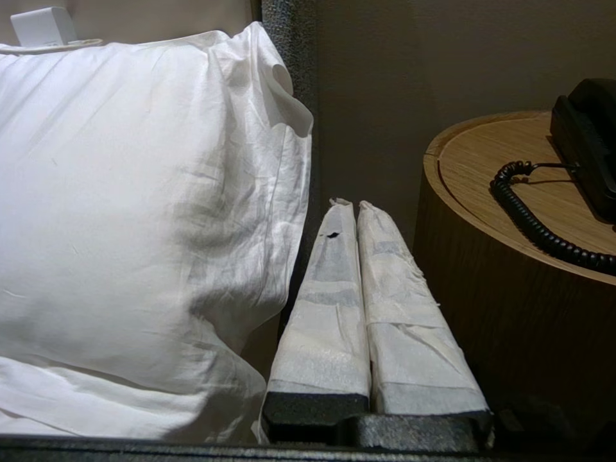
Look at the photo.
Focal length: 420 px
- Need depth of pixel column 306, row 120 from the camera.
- 46.3cm.
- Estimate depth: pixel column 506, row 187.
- 42.2cm.
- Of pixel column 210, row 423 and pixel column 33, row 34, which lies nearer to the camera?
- Pixel column 210, row 423.
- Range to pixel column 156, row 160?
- 34.8cm.
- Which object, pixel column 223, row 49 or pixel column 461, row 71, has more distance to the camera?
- Pixel column 461, row 71.
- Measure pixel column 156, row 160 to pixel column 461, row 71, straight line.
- 56.4cm.
